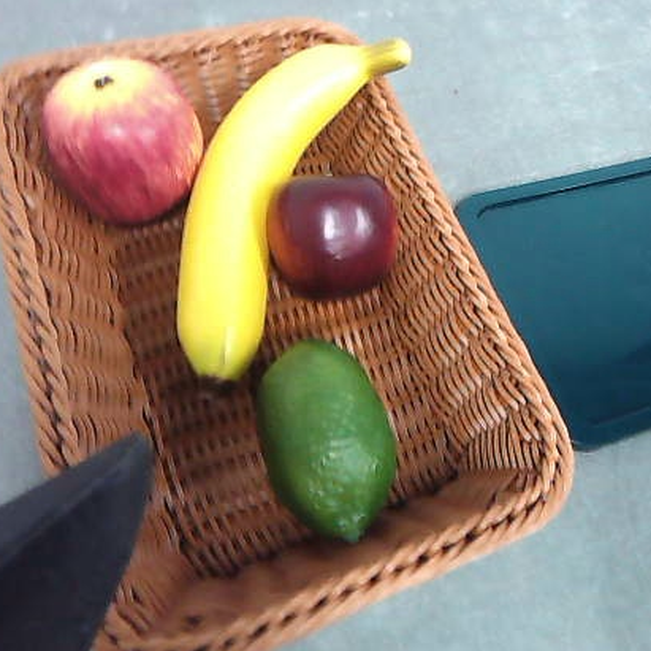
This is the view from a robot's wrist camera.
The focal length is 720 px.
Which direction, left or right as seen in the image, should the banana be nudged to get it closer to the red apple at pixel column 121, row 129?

left

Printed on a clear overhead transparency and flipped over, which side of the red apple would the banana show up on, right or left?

left

